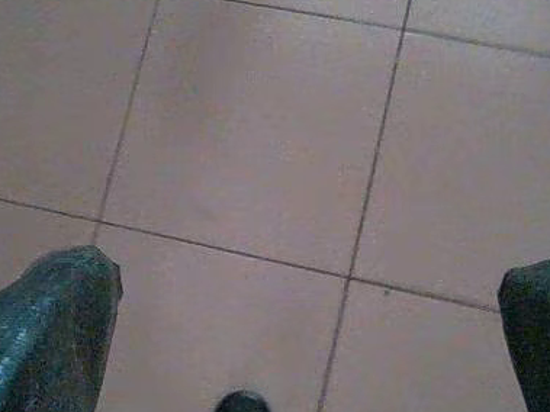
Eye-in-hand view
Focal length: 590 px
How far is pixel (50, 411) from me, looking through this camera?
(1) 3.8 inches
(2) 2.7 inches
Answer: (2) 2.7 inches
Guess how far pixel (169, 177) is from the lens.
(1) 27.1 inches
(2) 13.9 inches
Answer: (1) 27.1 inches
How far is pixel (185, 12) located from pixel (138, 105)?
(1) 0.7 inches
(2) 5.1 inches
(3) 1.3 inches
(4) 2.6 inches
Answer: (2) 5.1 inches
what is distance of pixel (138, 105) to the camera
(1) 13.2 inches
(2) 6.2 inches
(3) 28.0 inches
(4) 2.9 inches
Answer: (3) 28.0 inches
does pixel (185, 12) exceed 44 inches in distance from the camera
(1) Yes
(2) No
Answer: (2) No
